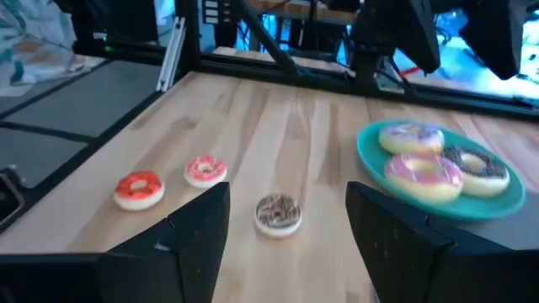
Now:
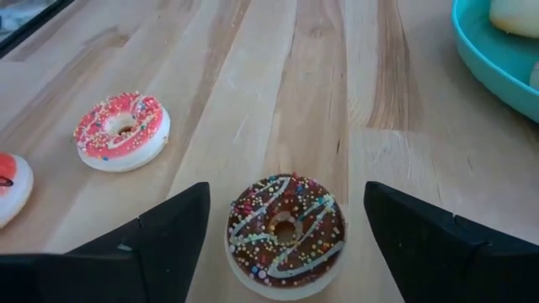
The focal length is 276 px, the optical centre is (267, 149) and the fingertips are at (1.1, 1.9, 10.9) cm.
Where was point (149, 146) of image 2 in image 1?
[218, 179]
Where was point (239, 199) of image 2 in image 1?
[260, 200]
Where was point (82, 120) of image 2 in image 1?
[190, 163]
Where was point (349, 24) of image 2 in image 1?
[313, 135]
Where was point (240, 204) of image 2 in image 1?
[261, 202]
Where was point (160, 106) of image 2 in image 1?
[223, 163]
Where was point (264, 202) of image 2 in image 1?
[271, 202]
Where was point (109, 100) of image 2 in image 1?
[200, 156]
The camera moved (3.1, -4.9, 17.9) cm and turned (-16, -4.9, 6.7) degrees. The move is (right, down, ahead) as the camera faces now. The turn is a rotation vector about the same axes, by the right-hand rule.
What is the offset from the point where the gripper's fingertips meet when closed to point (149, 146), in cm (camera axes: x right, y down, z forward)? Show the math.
Same point in image 1: (218, 179)
Lens distortion: small
Without the rotation = (218, 179) rotated by (16, 4.9, -6.7) degrees = (241, 106)
Parallax in x = 241 − 149 = 92 px
Pixels from centre = 241 − 267 = -26 px
Depth = (focal length × move right − pixels from centre × move ahead) / parallax = (276 × 3.1 − (-26) × 17.9) / 92 = (855.6 − (-465.4)) / 92 = 1321 / 92 = 14.4 cm
Right of the camera = (x − centre x) × depth / focal length = (149 − 267) × 14.4 / 276 = -6.2 cm
Down from the camera = (y − centre y) × depth / focal length = (146 − 149) × 14.4 / 276 = -0.2 cm
Offset = (right, down, depth) − fingertips = (-6.2, -0.2, 14.4) − (1.1, 1.9, 10.9) = (-7.3, -2.1, 3.5) cm
Between the fingers? no
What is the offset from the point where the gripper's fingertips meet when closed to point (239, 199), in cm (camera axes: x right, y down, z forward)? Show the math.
Same point in image 1: (260, 200)
Lens distortion: small
Without the rotation = (260, 200) rotated by (16, 4.9, -6.7) degrees = (285, 122)
Parallax in y = 122 − 199 = -77 px
Pixels from centre = 122 − 149 = -27 px
Depth = (focal length × move down − pixels from centre × move ahead) / parallax = (276 × (-4.9) − (-27) × 17.9) / (-77) = (-1352.4 − (-483.3)) / (-77) = -869.1 / (-77) = 11.3 cm
Right of the camera = (x − centre x) × depth / focal length = (239 − 267) × 11.3 / 276 = -1.1 cm
Down from the camera = (y − centre y) × depth / focal length = (199 − 149) × 11.3 / 276 = 2.0 cm
Offset = (right, down, depth) − fingertips = (-1.1, 2.0, 11.3) − (1.1, 1.9, 10.9) = (-2.2, 0.1, 0.4) cm
Between the fingers? maybe
